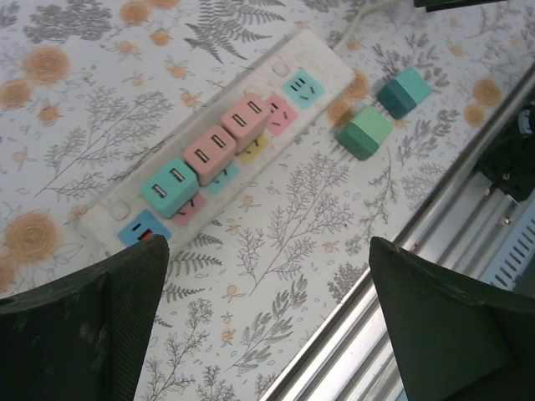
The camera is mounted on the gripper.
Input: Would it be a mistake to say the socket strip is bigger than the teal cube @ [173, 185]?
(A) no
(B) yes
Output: A
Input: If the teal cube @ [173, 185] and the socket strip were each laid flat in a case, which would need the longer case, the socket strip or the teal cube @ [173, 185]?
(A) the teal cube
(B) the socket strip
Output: B
